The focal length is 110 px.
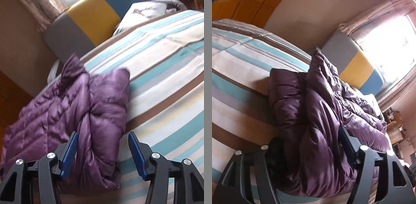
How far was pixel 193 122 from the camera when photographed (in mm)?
97

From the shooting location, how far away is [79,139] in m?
0.118

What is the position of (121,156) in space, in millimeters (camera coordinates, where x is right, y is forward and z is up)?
(23, 124, -66)

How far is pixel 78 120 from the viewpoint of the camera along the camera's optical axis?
0.136 meters

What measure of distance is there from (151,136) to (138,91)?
7.4 centimetres

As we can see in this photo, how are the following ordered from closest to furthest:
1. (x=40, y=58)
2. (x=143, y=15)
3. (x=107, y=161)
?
(x=107, y=161) < (x=143, y=15) < (x=40, y=58)

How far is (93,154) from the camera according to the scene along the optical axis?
0.107 meters

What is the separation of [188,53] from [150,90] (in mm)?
113

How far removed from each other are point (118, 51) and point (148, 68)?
0.132 meters

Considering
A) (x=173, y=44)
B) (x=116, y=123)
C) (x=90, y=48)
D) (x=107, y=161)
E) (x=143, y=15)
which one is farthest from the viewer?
(x=90, y=48)

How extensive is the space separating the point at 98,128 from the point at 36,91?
69.54 inches

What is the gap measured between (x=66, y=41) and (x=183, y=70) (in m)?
1.031

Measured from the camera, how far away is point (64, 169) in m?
0.068

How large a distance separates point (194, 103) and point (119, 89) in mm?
102

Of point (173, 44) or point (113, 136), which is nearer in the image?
point (113, 136)

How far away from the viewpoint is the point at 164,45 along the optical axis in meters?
0.193

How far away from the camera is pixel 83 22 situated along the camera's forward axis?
32.31 inches

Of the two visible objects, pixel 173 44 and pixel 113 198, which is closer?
pixel 113 198

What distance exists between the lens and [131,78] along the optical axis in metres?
0.195

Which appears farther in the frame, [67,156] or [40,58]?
[40,58]

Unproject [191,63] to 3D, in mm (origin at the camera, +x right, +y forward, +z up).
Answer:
(145, 131, 65)

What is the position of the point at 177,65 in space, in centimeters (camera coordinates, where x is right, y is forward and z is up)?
(12.4, 14.8, 6.2)

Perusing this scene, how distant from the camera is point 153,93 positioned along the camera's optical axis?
5.87 inches
